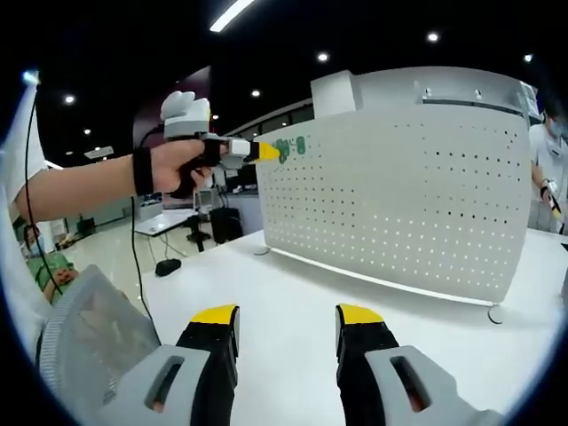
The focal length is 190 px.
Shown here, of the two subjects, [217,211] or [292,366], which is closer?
[292,366]

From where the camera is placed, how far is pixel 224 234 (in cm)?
270.5

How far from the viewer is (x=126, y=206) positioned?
394.3 cm

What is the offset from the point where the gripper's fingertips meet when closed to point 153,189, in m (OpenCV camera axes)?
(-0.172, -0.092, 0.056)

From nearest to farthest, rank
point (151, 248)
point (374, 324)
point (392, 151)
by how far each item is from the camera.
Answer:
point (374, 324)
point (392, 151)
point (151, 248)

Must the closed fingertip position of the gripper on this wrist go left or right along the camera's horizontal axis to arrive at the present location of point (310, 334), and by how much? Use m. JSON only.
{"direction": "right", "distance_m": 0.027}

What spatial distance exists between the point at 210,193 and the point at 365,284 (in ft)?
16.582

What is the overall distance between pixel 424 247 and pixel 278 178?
406 mm

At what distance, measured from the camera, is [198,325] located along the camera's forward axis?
0.250 feet

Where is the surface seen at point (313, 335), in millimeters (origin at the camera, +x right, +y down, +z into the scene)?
(44, 191, 262)

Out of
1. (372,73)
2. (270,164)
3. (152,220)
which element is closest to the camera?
(270,164)

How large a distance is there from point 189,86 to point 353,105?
2.362 m

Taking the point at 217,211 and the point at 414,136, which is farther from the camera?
the point at 217,211

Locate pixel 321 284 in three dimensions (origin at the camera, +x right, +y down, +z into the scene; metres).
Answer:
(0.079, 0.148, 0.405)

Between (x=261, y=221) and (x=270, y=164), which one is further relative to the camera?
(x=261, y=221)

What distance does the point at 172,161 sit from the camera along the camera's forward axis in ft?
0.631

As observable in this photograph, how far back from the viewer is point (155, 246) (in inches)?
114.52

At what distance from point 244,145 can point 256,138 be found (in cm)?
33.0

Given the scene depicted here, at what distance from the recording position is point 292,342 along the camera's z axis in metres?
0.254

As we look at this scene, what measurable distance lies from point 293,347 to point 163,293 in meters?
0.361

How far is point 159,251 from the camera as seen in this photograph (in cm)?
264.7

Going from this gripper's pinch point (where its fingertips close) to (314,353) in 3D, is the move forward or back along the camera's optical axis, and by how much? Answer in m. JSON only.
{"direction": "forward", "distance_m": 0.098}

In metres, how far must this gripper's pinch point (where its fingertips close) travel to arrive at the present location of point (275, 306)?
0.251

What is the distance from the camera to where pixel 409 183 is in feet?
0.928

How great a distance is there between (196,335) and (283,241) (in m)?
0.506

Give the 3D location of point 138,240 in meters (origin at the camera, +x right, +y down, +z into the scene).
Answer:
(-3.441, 0.477, 3.311)

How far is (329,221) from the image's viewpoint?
0.433 m
